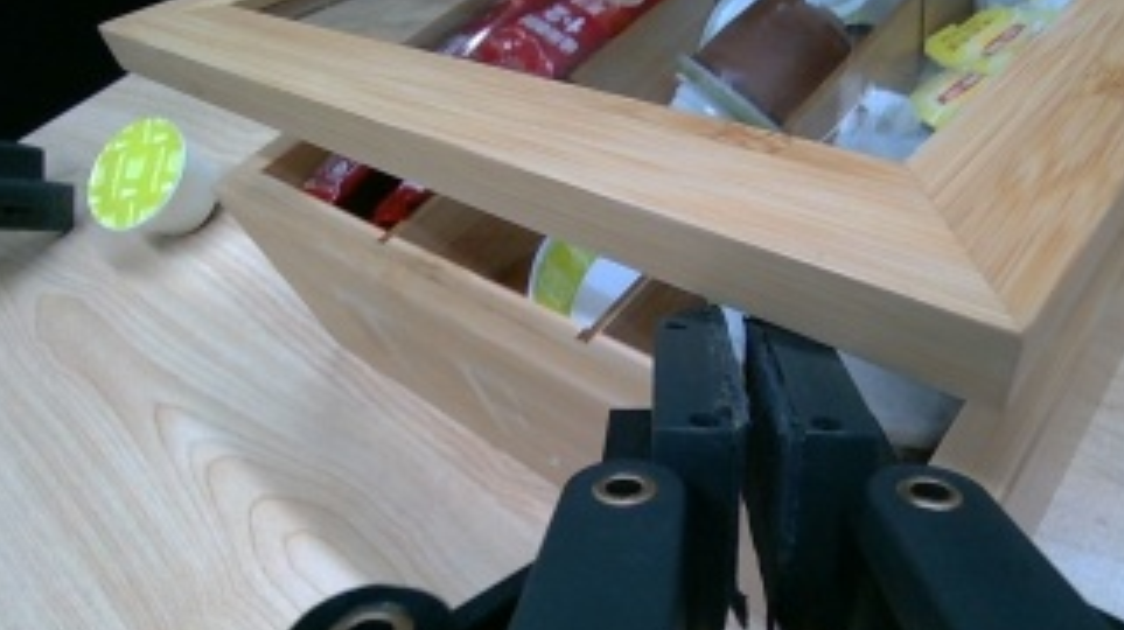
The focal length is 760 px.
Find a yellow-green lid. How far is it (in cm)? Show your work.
Location: (145, 155)
Endpoints: (96, 213), (180, 129)
Apparent span = sqrt((180 - 96)^2 + (213 - 129)^2) = 119 px
True span: about 5.3 cm
Distance = focal length * true span / apparent span = 760 * 5.3 / 119 = 33.8 cm
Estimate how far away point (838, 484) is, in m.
0.077
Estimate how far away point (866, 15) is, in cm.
23.5
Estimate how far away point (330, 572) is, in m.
0.216
